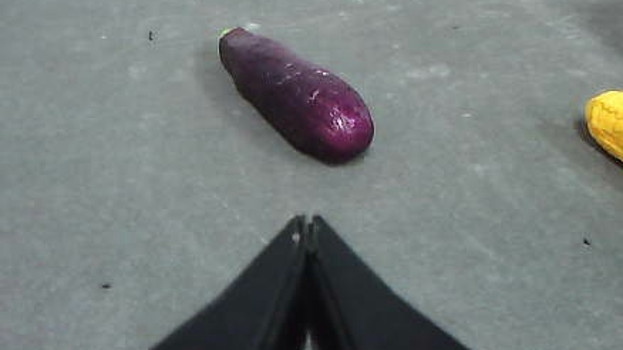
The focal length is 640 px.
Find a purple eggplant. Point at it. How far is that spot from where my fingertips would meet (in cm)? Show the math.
Where the fingertips would meet: pixel (306, 238), depth ~ 13.3 cm
Purple eggplant: pixel (296, 97), depth ~ 34.7 cm
Ahead = object depth - fingertip depth = 34.7 - 13.3 = 21.4 cm
Right of the fingertips ~ -0.5 cm
Down from the fingertips ~ -3.2 cm
Distance = sqrt(ahead**2 + right**2 + down**2) = sqrt(21.4**2 + (-0.5)**2 + (-3.2)**2) = 21.6 cm
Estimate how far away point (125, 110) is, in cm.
39.1
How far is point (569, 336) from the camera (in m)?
0.257
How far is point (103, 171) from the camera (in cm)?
34.0
